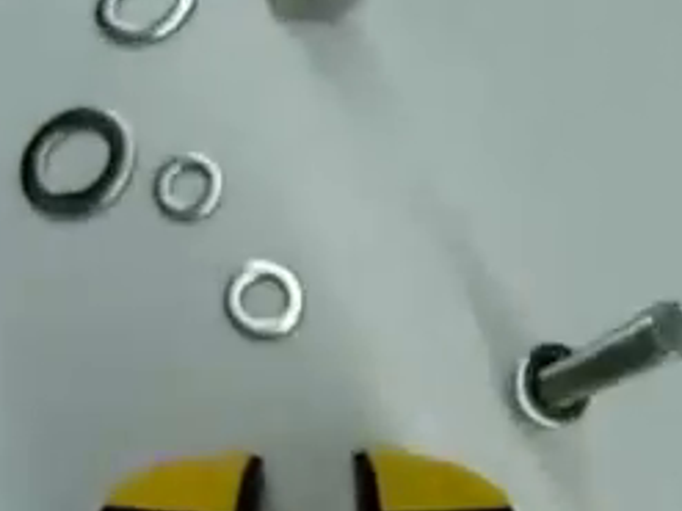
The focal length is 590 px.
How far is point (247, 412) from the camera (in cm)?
12.9
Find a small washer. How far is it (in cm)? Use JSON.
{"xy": [260, 324], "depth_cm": 13.8}
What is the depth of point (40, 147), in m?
0.165
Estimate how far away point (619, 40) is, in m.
0.171
